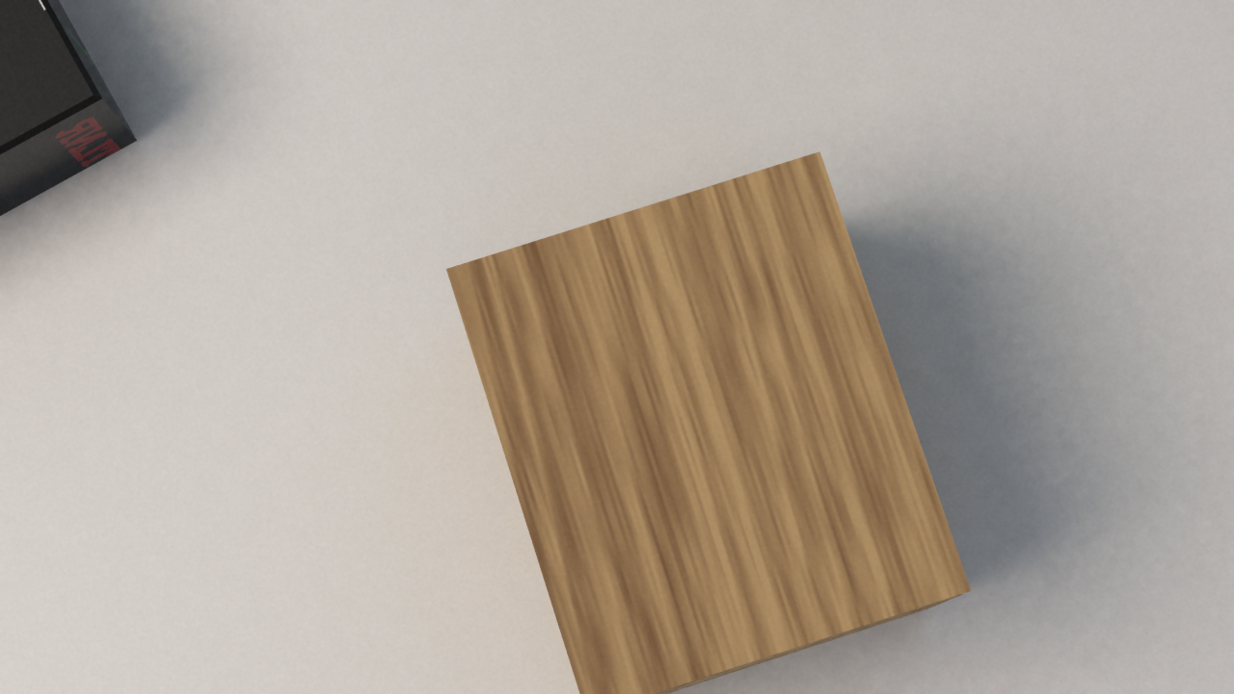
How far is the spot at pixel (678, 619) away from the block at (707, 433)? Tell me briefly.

Close to 0.9 inches.

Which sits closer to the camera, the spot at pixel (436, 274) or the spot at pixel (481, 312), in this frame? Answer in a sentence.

The spot at pixel (481, 312) is nearer the lens.

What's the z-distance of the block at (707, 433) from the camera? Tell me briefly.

Somewhere near 11.9 inches.

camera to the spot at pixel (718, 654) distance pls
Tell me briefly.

Approximately 11.7 inches.

